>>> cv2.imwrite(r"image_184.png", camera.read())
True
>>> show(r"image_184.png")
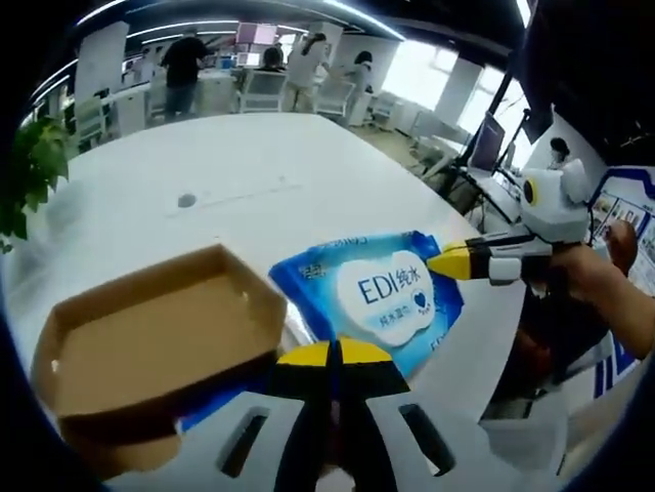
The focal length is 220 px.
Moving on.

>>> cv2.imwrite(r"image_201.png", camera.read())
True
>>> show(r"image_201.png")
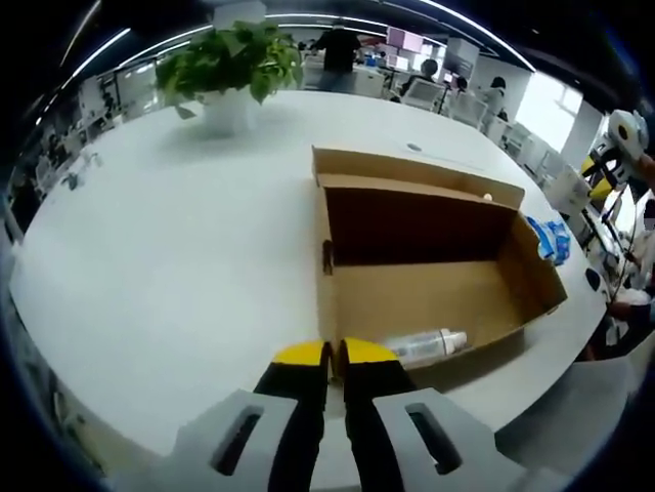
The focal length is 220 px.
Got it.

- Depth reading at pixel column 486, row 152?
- 67.3 cm
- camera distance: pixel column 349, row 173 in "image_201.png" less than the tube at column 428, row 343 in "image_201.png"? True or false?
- False
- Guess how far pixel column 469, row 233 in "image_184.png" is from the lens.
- 55.5 cm
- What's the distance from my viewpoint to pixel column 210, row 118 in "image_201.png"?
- 39.8 cm
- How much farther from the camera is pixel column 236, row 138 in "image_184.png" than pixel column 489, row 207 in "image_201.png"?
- 33.1 cm
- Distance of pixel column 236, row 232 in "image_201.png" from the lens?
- 25.7 cm
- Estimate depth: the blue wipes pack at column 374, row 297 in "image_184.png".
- 14.9 cm
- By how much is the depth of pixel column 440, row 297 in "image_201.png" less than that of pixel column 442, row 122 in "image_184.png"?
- 338.7 cm
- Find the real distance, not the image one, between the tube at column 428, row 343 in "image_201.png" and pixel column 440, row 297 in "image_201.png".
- 8.0 cm
